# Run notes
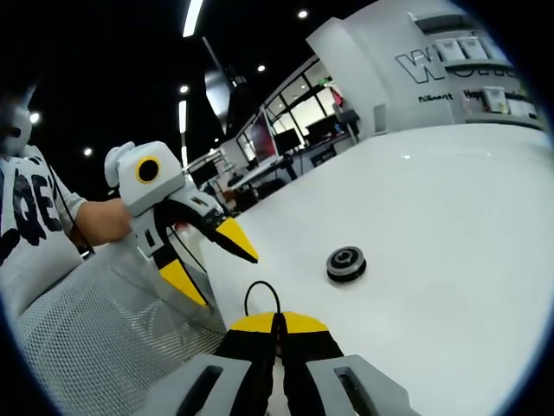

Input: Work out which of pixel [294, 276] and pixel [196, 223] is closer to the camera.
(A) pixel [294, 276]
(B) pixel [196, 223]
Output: (B)
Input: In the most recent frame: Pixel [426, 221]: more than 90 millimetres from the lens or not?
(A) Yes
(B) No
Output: (A)
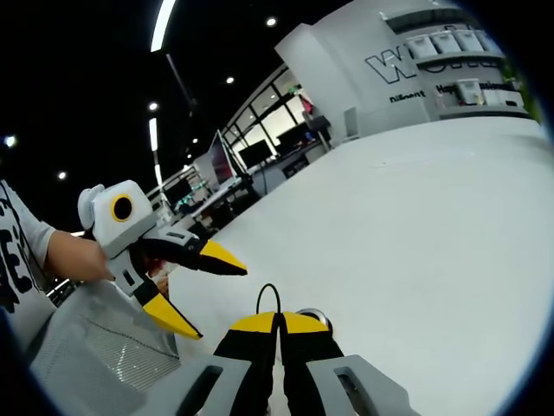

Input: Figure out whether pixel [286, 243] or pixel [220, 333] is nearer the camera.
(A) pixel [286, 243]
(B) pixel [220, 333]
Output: (B)
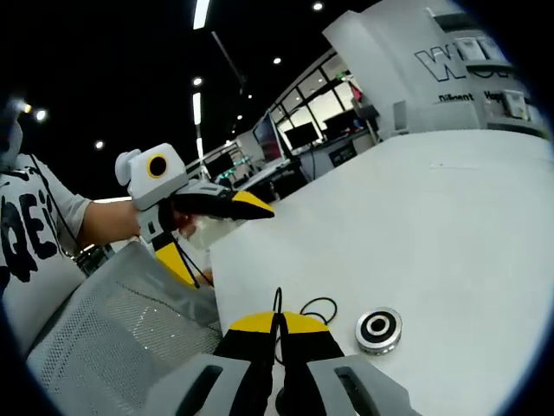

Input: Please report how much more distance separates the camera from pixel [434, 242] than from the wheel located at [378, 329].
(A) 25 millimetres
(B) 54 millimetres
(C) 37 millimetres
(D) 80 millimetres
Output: (B)
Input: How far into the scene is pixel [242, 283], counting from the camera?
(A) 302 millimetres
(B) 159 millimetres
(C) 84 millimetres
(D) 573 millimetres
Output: (A)
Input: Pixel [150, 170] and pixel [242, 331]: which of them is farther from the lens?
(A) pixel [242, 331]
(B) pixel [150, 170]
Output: (B)
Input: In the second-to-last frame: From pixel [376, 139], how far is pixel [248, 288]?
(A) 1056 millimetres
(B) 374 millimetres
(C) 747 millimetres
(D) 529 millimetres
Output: (C)
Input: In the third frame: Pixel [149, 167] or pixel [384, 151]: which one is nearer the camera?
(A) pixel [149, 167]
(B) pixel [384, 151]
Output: (A)
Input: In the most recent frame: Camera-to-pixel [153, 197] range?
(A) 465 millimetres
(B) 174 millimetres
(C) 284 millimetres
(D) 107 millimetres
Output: (B)
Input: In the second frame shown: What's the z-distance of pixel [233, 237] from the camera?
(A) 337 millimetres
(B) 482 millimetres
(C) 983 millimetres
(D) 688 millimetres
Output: (B)
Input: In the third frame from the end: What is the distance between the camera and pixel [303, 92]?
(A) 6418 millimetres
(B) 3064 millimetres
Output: (B)
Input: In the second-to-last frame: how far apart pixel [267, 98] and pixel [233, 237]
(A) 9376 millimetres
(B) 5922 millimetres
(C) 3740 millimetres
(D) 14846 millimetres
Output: (C)
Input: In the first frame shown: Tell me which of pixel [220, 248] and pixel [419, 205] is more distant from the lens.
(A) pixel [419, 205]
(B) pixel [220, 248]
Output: (B)
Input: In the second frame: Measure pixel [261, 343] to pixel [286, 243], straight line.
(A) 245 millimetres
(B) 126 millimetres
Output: (A)
